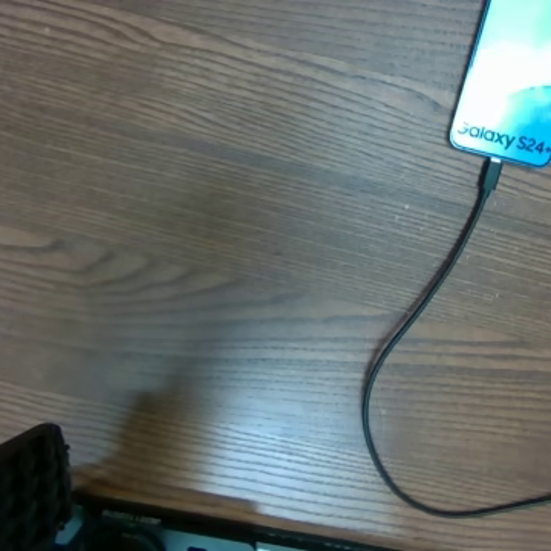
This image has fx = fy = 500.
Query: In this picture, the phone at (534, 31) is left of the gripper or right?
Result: Going by the photo, right.
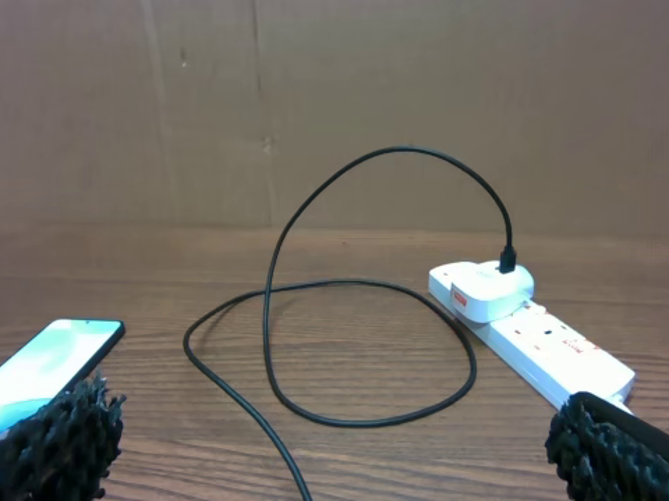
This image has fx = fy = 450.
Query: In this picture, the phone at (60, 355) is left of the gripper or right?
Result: Going by the photo, left.
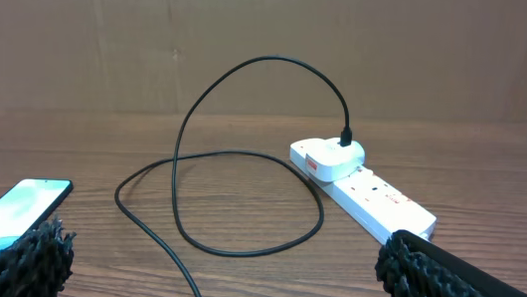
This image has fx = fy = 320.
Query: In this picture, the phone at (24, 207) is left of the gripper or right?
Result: Going by the photo, left.
